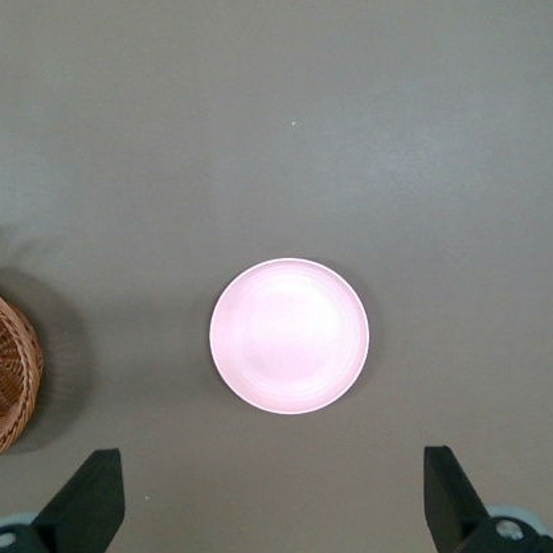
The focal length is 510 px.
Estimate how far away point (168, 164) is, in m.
0.645
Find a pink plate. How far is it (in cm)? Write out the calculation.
Location: (287, 324)
Edges: (211, 336), (368, 336)
Apparent size = 368 − 211 = 157 px
Physical size ≈ 19.7 cm
Depth = focal length × physical size ÷ apparent size = 510 × 19.7 ÷ 157 = 64.0 cm
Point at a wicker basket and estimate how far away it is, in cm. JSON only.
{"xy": [8, 406], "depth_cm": 65.6}
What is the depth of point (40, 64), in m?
0.636
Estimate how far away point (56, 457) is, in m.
0.681
